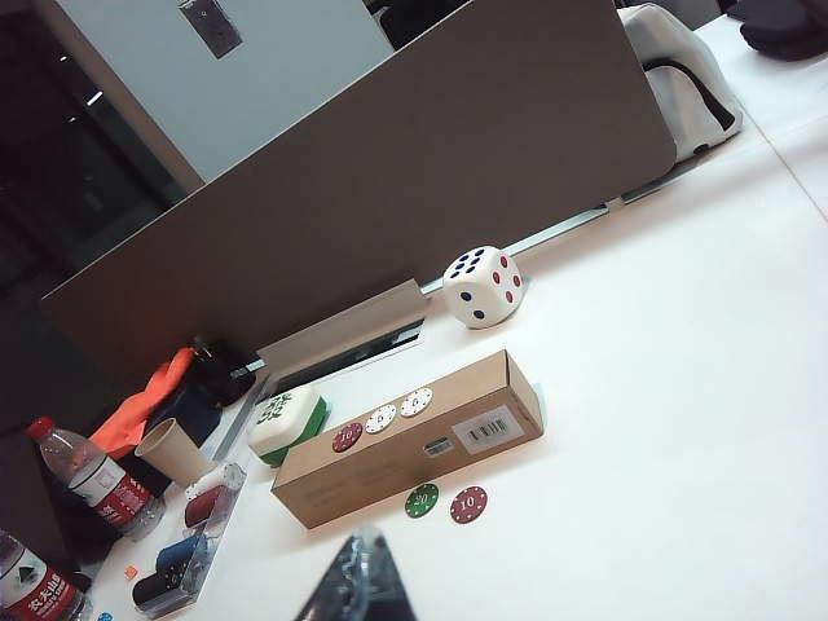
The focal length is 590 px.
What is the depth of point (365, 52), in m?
2.495
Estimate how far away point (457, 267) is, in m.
0.796
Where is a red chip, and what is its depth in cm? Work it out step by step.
Pixel: (347, 439)
Edges: (333, 449), (360, 423)
Apparent size = sqrt((360 - 333)**2 + (449 - 423)**2) = 37 px
Actual size ~ 3.9 cm
Depth = focal length * actual size / apparent size = 590 * 3.9 / 37 = 62.2 cm
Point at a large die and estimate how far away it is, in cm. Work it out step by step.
Pixel: (481, 286)
Edges: (448, 307), (517, 268)
Apparent size = sqrt((517 - 448)**2 + (307 - 268)**2) = 79 px
Actual size ~ 10.8 cm
Depth = focal length * actual size / apparent size = 590 * 10.8 / 79 = 80.7 cm
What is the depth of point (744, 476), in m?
0.412
